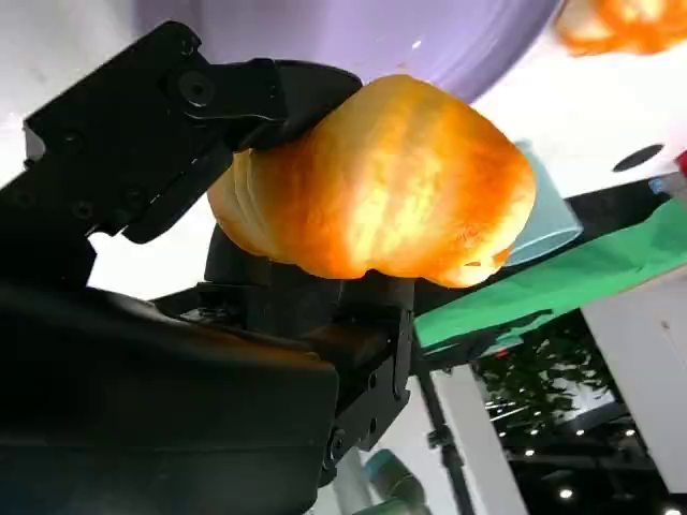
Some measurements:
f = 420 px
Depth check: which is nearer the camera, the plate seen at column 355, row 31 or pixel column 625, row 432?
The plate seen at column 355, row 31 is the nearer one.

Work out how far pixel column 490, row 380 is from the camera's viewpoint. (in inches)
That's 166.6 inches.

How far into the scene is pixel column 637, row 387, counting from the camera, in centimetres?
Roughly 239.4 centimetres.

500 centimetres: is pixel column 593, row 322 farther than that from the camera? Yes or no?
no

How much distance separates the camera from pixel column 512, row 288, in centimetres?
Roughly 80.0 centimetres from the viewpoint.

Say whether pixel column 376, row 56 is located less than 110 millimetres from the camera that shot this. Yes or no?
no

